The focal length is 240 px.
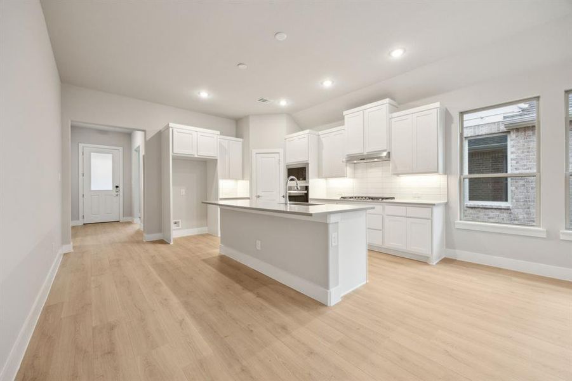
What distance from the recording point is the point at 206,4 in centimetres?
249

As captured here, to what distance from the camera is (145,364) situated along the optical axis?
1569 mm

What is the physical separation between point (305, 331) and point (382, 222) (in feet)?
9.07

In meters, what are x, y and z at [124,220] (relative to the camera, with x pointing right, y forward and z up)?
(-5.57, 8.25, -1.04)

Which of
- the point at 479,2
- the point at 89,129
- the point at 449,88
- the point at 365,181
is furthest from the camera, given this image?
the point at 89,129

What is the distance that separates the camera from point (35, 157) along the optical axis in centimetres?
229

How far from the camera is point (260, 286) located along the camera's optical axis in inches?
109

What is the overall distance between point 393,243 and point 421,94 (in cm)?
263

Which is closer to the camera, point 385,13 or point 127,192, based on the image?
point 385,13

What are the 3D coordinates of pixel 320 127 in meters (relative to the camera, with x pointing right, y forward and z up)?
(0.89, 6.13, 1.62)

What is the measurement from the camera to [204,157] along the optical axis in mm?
5598

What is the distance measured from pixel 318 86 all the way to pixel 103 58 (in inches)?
136

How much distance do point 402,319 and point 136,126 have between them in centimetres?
580

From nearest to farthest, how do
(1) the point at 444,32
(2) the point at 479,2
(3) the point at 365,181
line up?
(2) the point at 479,2 < (1) the point at 444,32 < (3) the point at 365,181

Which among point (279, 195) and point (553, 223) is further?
point (279, 195)

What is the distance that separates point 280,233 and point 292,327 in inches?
44.7

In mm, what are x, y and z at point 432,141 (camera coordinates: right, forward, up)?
(2328, 3805, 781)

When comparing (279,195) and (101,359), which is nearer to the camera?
(101,359)

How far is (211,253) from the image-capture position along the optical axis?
421 centimetres

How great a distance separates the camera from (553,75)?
3.04 metres

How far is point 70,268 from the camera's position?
3463 millimetres

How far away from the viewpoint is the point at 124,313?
7.30ft

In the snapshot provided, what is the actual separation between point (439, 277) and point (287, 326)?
2.26 m
